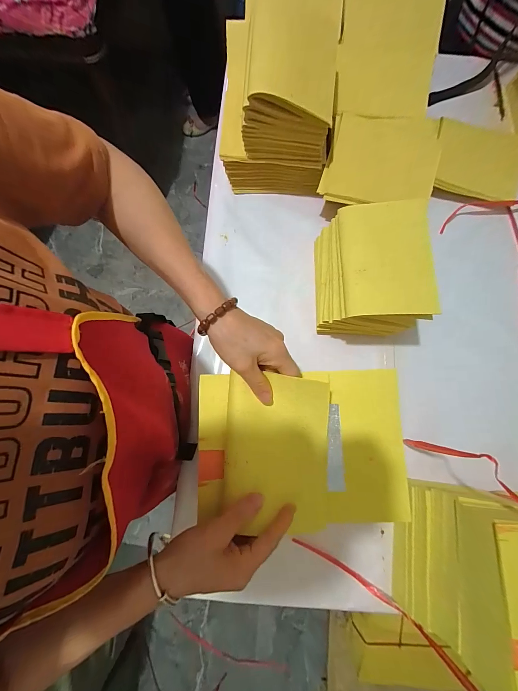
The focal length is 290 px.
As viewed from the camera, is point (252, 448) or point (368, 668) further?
point (368, 668)

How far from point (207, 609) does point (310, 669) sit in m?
0.466

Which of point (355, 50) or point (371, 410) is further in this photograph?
point (355, 50)

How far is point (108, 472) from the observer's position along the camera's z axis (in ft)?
0.618

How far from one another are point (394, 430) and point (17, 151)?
0.410 m

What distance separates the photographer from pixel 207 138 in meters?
1.643

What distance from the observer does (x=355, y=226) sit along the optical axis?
396 millimetres

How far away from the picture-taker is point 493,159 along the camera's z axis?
0.512 metres

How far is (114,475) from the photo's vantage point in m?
0.193

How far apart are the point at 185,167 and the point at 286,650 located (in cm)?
243.5

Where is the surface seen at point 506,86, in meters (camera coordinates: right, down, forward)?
(0.497, -0.520, 0.574)

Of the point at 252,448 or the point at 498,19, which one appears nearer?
the point at 252,448

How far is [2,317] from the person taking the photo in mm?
150

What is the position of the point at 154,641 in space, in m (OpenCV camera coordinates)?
(-0.429, 1.208, 1.169)

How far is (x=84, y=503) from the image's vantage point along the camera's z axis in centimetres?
18.7

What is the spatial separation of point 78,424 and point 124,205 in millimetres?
208

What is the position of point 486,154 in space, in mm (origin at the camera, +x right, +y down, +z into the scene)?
(409, -342, 513)

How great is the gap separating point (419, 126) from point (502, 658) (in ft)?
2.172

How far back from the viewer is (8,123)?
19.2cm

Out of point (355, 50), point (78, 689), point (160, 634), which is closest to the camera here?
point (355, 50)

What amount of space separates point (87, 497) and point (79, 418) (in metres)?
0.054

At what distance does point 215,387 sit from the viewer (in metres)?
0.335

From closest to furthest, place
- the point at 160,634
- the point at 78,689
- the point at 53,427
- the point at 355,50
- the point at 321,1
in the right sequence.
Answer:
1. the point at 53,427
2. the point at 321,1
3. the point at 355,50
4. the point at 78,689
5. the point at 160,634
